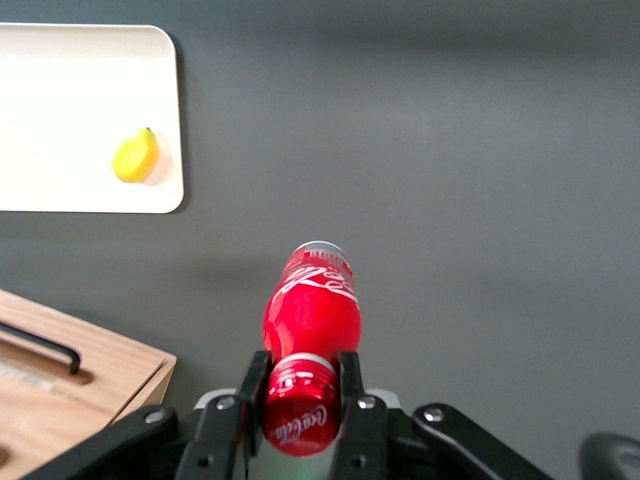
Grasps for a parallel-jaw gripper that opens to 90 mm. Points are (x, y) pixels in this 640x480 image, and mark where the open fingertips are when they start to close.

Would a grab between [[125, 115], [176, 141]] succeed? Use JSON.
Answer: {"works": false, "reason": "slips"}

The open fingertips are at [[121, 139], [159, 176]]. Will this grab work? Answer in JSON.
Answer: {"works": true}

